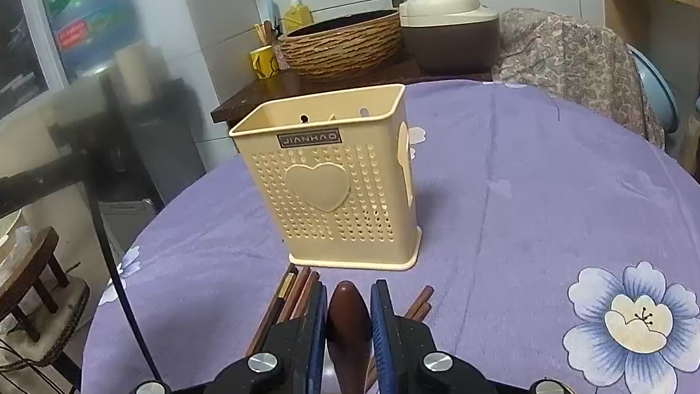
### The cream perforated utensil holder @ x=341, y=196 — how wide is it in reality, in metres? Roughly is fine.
0.13m

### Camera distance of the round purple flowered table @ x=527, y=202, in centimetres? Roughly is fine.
36cm

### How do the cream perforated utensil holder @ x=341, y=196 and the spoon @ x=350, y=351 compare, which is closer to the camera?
the spoon

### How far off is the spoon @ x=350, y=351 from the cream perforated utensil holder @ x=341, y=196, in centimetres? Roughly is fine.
20cm

